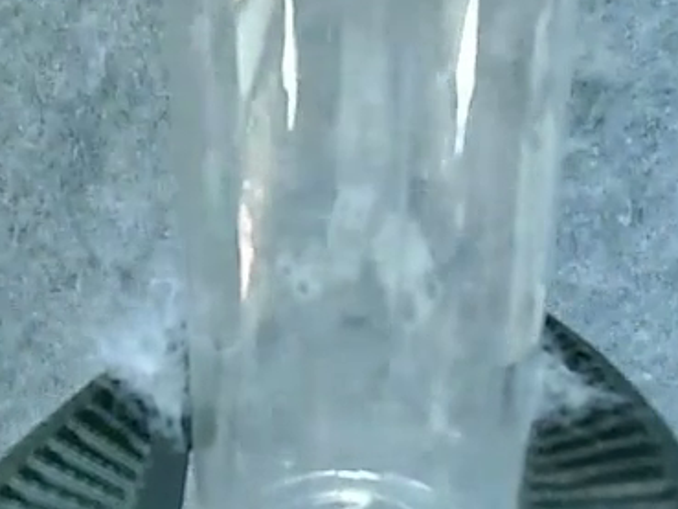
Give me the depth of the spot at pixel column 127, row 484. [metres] In camera coordinates, the spot at pixel column 127, row 484 has a depth of 0.097 m.
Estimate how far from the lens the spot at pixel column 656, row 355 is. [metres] The estimated depth of the spot at pixel column 656, row 355 from the camera is 0.271 m.
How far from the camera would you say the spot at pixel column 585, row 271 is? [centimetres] The distance between the lens and the spot at pixel column 585, row 271 is 26.9 cm.
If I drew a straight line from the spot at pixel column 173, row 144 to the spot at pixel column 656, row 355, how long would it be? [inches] In the real scene, the spot at pixel column 173, row 144 and the spot at pixel column 656, row 355 are separated by 6.6 in, point to point.
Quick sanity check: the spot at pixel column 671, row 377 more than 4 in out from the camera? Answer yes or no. yes
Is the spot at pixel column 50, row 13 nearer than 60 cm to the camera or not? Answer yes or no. yes
